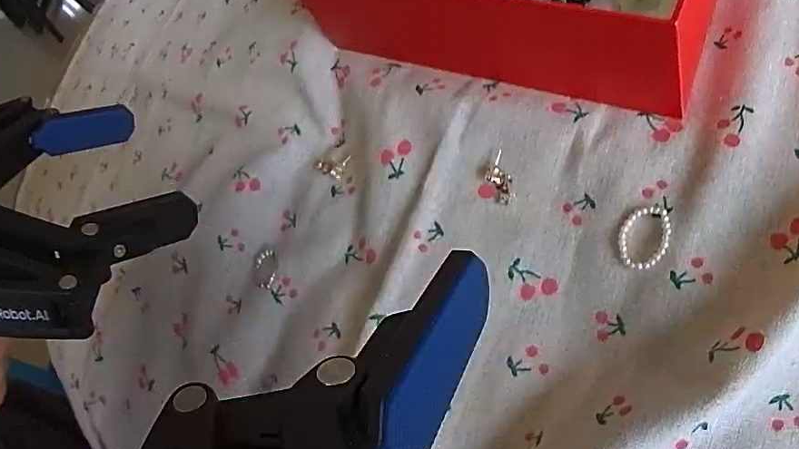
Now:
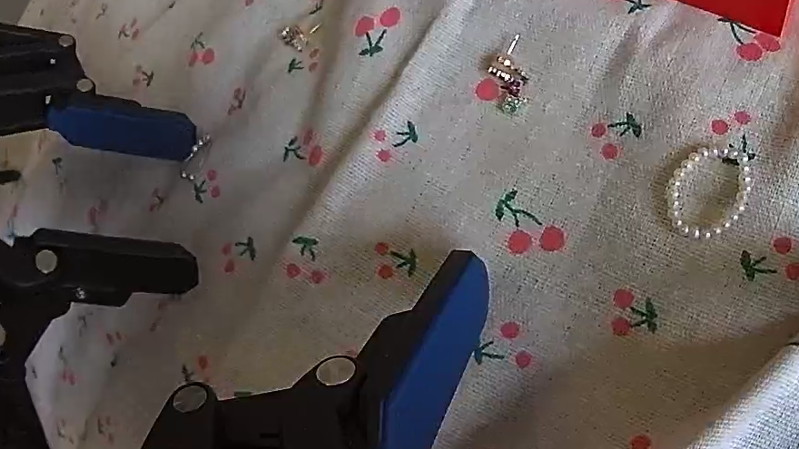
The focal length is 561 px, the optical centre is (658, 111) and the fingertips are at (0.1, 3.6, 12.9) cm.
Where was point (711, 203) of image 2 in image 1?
[647, 244]
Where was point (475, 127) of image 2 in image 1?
[482, 218]
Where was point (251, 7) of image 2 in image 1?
[286, 146]
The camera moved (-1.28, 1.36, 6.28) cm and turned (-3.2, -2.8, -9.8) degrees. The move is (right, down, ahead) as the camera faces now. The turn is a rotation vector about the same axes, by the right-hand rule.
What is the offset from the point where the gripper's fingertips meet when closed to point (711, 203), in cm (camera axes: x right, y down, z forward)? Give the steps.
In image 1: (647, 244)
Lens distortion: small
Corrected for the turn = (647, 244) rotated by (3.2, 2.8, 9.8) degrees = (655, 210)
Parallax in x = 655 - 711 = -56 px
Pixels from centre = 655 - 658 = -3 px
Depth = (focal length × move right - pixels from centre × move ahead) / parallax = (561 × (-1.28) - (-3) × 6.28) / (-56) = (-718.08 - (-18.84)) / (-56) = -699.24 / (-56) = 12.5 cm
Right of the camera = (x - centre x) × depth / focal length = (711 - 658) × 12.5 / 561 = 1.2 cm
Down from the camera = (y - centre y) × depth / focal length = (203 - 111) × 12.5 / 561 = 2.0 cm
From the fingertips = (right, down, depth) - fingertips = (1.2, 2.0, 12.5) - (0.1, 3.6, 12.9) = (1.1, -1.6, -0.4) cm
Is that point where the fingertips would close? maybe
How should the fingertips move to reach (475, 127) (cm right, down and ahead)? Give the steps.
In image 1: (482, 218)
Lens distortion: too large to triangulate
Estimated depth ≈ 13.8 cm
Right of the camera ≈ -4.7 cm
Down from the camera ≈ 0.4 cm
From the fingertips = (right, down, depth) - fingertips = (-4.7, 0.4, 13.8) - (0.1, 3.6, 12.9) = (-4.8, -3.2, 0.9) cm
Is that point where the fingertips would close? no
